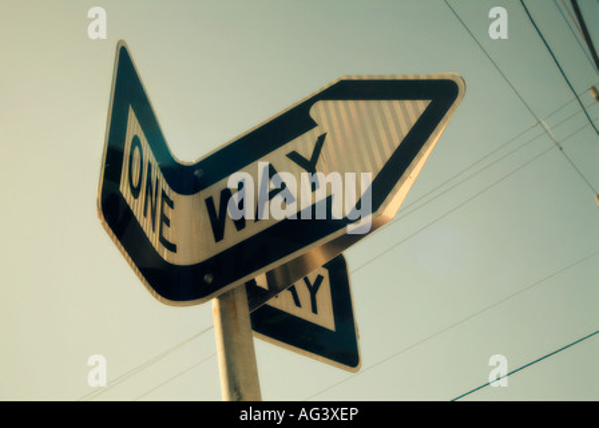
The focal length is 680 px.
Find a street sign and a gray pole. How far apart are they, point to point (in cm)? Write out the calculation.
Street sign: at (264, 183), depth: about 132.4 cm
Gray pole: at (235, 347), depth: about 122.0 cm
Offset across the image: about 30.1 cm
Depth offset = 132.4 - 122.0 = 10.4 cm
Straight-line distance = sqrt(offset across the image^2 + depth offset^2) = sqrt(30.1^2 + 10.4^2) = 31.8 cm
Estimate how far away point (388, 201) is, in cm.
119.2
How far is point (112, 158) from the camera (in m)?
1.149
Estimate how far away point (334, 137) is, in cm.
131.6
